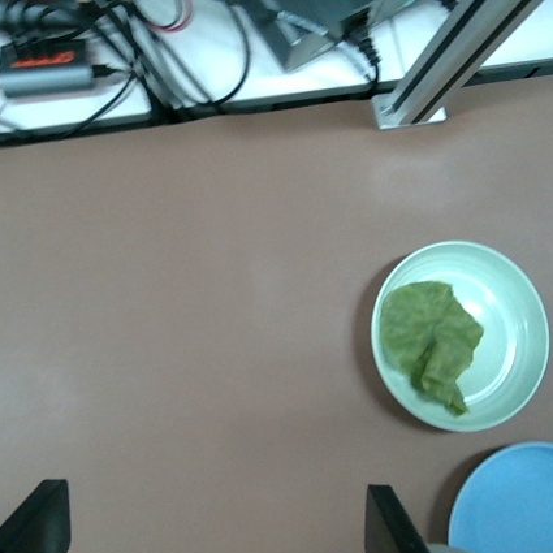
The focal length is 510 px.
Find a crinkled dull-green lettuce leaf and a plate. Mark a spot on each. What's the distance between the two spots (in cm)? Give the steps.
Crinkled dull-green lettuce leaf: pixel (432, 337), depth: about 53.1 cm
Plate: pixel (493, 289), depth: about 55.4 cm
Gap across the image: about 9.3 cm
Depth gap = 55.4 - 53.1 = 2.3 cm
Distance = sqrt(gap across the image^2 + depth gap^2) = sqrt(9.3^2 + 2.3^2) = 9.6 cm
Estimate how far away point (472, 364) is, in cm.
54.6
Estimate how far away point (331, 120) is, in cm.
56.4
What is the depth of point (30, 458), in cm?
48.3
